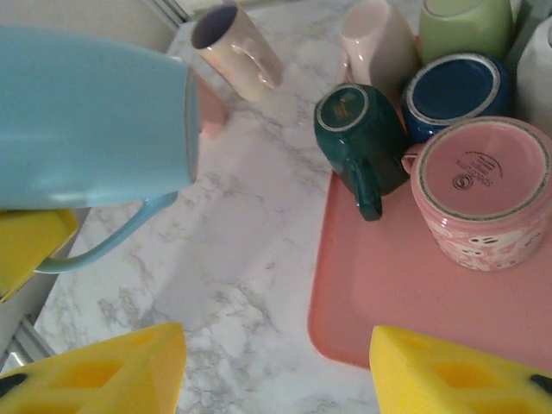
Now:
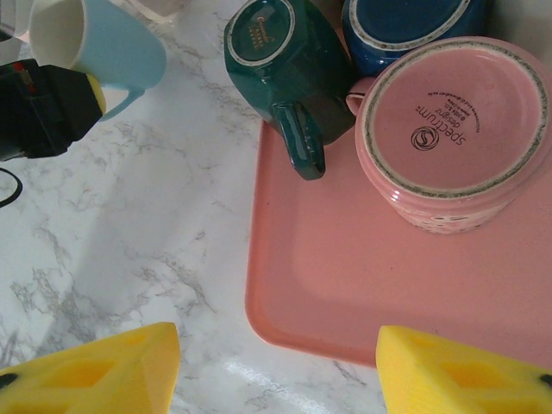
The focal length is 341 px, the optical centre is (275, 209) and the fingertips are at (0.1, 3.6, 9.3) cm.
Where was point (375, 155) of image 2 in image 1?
[426, 192]
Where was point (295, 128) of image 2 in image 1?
[361, 178]
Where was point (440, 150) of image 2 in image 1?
[474, 189]
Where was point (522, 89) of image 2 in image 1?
[531, 150]
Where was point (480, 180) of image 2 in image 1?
[504, 209]
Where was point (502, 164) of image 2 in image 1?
[520, 198]
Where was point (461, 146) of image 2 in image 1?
[489, 186]
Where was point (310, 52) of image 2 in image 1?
[377, 124]
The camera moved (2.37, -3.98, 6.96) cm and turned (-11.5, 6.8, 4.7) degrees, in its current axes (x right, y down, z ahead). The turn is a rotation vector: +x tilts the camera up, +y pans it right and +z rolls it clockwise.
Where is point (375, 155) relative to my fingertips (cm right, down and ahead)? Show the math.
Match in image 1: (426, 192)
Lens distortion: small
With the camera's turn undone = (426, 192) rotated by (11.5, -6.8, -4.7) degrees = (379, 113)
Parallax in y = 113 - 155 = -42 px
Pixels from centre = 113 - 209 = -96 px
Depth = (focal length * move down - pixels from centre * move ahead) / parallax = (341 * (-3.98) - (-96) * 6.96) / (-42) = (-1357.18 - (-668.16)) / (-42) = -689.02 / (-42) = 16.4 cm
Right of the camera = (x - centre x) * depth / focal length = (375 - 275) * 16.4 / 341 = 4.8 cm
Down from the camera = (y - centre y) * depth / focal length = (155 - 209) * 16.4 / 341 = -2.6 cm
Offset = (right, down, depth) - fingertips = (4.8, -2.6, 16.4) - (0.1, 3.6, 9.3) = (4.7, -6.2, 7.1) cm
Would the fingertips close on that exact spot? no
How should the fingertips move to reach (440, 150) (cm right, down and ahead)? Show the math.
Match in image 1: (474, 189)
Lens distortion: small
With the camera's turn undone = (474, 189) rotated by (11.5, -6.8, -4.7) degrees = (424, 107)
Parallax in y = 107 - 150 = -43 px
Pixels from centre = 107 - 209 = -102 px
Depth = (focal length * move down - pixels from centre * move ahead) / parallax = (341 * (-3.98) - (-102) * 6.96) / (-43) = (-1357.18 - (-709.92)) / (-43) = -647.26 / (-43) = 15.1 cm
Right of the camera = (x - centre x) * depth / focal length = (440 - 275) * 15.1 / 341 = 7.3 cm
Down from the camera = (y - centre y) * depth / focal length = (150 - 209) * 15.1 / 341 = -2.6 cm
Offset = (right, down, depth) - fingertips = (7.3, -2.6, 15.1) - (0.1, 3.6, 9.3) = (7.2, -6.2, 5.8) cm
Would the fingertips close on that exact spot? no
